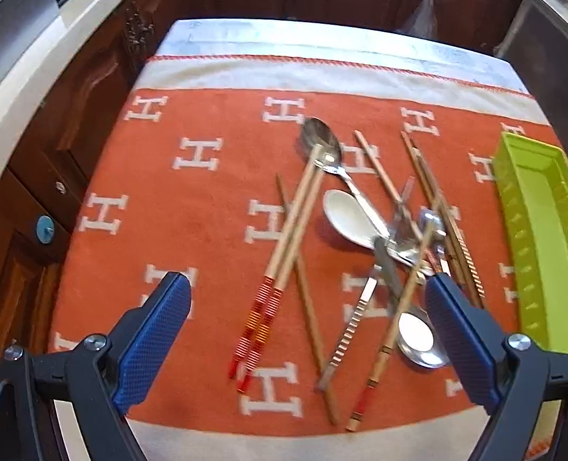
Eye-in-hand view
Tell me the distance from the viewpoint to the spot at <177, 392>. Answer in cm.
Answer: 23.3 centimetres from the camera.
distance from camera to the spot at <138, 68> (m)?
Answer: The spot at <138, 68> sits about 0.568 metres away.
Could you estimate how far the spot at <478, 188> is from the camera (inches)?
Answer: 13.2 inches or so.
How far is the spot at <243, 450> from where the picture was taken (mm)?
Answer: 215 millimetres or so.
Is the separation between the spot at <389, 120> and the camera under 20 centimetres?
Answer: No.
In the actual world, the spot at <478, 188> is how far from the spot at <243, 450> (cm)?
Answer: They're about 36.5 centimetres apart.
